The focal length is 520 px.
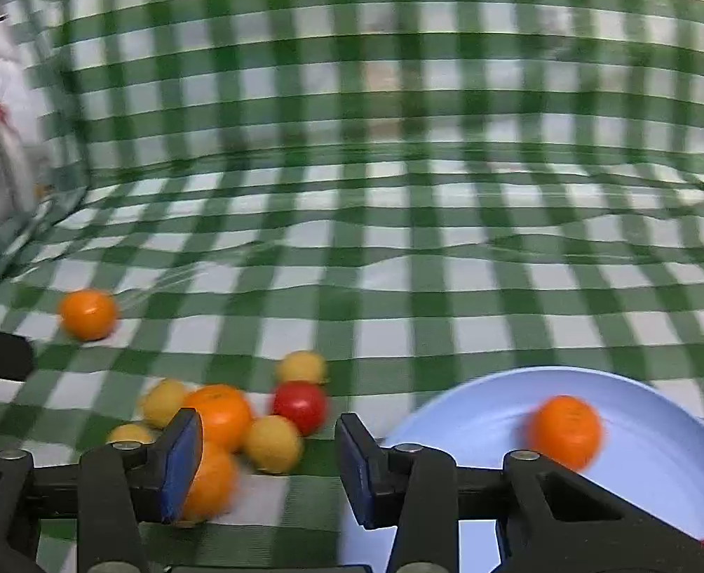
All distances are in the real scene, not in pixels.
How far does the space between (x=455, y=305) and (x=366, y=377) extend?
80mm

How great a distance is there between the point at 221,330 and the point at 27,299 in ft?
0.543

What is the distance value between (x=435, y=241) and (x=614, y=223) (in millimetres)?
158

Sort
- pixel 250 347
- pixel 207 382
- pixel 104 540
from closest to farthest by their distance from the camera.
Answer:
pixel 104 540
pixel 207 382
pixel 250 347

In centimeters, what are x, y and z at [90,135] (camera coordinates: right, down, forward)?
(-27.8, -16.7, 49.9)

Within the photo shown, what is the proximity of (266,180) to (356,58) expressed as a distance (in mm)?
150

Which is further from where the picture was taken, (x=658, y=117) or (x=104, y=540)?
(x=658, y=117)

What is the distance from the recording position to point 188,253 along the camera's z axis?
1.307 feet

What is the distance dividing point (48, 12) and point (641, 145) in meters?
0.650

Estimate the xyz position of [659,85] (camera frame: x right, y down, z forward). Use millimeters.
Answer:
(333, -209, 456)

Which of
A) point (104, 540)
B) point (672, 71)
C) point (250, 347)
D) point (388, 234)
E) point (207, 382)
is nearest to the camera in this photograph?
point (104, 540)

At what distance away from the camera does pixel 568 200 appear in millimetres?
427

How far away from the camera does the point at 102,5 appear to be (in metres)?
0.443

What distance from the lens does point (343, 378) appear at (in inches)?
11.69

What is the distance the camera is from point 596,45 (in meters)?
0.449

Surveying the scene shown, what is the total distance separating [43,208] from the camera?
45.8 cm

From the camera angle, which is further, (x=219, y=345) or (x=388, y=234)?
(x=388, y=234)

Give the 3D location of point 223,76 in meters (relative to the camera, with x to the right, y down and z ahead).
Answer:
(-0.122, -0.211, 0.482)

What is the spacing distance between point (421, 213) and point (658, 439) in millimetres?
265

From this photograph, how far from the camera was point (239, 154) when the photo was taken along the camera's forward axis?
1.690 ft

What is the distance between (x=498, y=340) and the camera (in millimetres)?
307

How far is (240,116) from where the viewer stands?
499 millimetres

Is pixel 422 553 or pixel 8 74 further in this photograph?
pixel 8 74
